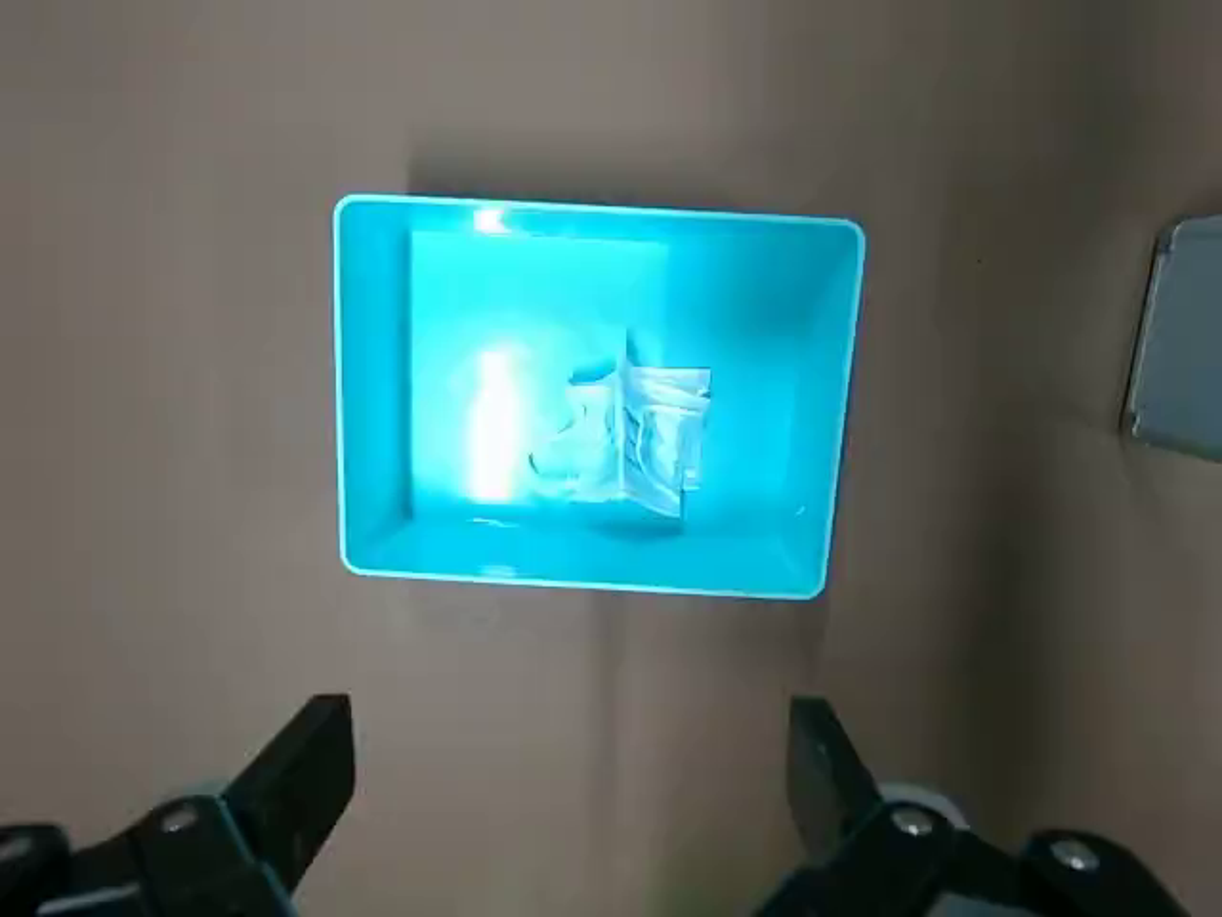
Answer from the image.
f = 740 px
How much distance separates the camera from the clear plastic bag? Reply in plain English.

The scene depth at the clear plastic bag is 552 millimeters.

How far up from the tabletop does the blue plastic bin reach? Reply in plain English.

The blue plastic bin rises 90 millimeters from the tabletop.

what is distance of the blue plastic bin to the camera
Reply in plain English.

The image puts the blue plastic bin at a depth of 557 millimeters.

